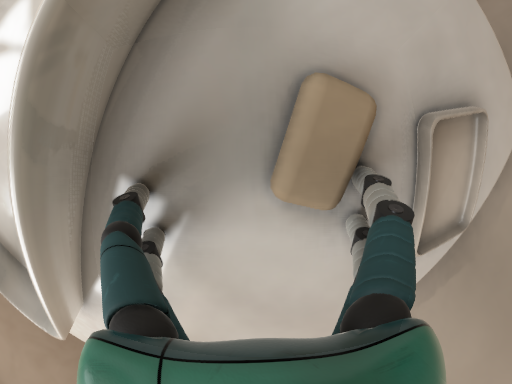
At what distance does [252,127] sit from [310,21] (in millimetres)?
73

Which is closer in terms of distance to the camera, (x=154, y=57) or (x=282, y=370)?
(x=282, y=370)

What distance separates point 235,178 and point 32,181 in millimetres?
119

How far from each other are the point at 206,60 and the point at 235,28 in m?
0.024

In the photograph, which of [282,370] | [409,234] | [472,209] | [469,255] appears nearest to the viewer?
[282,370]

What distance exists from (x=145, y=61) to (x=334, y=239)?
7.07 inches

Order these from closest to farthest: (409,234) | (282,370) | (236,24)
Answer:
(282,370) < (409,234) < (236,24)

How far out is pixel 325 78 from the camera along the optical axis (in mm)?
87

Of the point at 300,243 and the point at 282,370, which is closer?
the point at 282,370

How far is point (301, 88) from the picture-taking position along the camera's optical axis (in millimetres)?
95

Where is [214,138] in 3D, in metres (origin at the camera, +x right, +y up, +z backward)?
(-0.024, 0.031, -0.118)

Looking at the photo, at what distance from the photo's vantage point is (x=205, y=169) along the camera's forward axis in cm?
12.6

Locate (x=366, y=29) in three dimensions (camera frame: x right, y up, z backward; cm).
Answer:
(6.7, 9.8, -8.8)

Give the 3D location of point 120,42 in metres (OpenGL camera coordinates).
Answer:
(-0.073, 0.080, -0.076)

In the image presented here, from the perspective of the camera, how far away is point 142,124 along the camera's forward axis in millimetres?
111

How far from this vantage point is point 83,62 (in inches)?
2.37

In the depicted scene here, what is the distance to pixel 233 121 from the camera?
11.4 cm

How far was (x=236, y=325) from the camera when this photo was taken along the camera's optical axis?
20.9 centimetres

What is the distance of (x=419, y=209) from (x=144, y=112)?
0.209 m

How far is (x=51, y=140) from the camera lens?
0.218ft

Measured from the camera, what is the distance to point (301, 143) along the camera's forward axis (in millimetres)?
100

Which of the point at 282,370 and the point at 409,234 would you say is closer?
the point at 282,370

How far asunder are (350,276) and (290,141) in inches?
5.91
